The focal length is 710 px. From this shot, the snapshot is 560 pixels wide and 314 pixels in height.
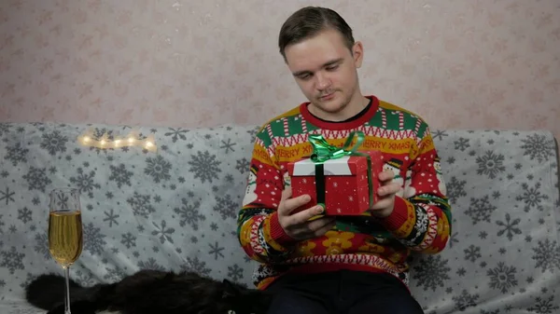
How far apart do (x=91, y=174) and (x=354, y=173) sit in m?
1.20

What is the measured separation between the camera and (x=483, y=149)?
6.61 ft

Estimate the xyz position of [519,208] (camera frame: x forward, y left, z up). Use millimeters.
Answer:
(1985, -674, -144)

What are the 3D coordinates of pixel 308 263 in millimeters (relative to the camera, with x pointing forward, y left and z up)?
(1651, -67, -249)

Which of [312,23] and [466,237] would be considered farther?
[466,237]

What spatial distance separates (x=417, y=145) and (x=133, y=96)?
46.5 inches

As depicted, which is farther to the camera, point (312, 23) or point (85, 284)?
point (85, 284)

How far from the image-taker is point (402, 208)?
1.45 meters

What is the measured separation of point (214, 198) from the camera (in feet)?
6.97

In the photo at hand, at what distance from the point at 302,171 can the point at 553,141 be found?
104 centimetres

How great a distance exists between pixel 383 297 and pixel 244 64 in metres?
1.14

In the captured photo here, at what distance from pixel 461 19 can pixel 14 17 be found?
1584 millimetres

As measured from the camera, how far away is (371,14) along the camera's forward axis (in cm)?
229

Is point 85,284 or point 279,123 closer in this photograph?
point 279,123

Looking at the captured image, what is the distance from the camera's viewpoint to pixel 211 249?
6.92 ft

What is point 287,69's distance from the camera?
2361 mm

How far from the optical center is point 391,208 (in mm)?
1390

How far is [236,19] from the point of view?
2383 millimetres

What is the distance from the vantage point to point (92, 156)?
7.26ft

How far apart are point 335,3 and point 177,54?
0.57 meters

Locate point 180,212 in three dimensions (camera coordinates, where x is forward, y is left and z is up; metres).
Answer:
(2.13, 0.30, -0.17)
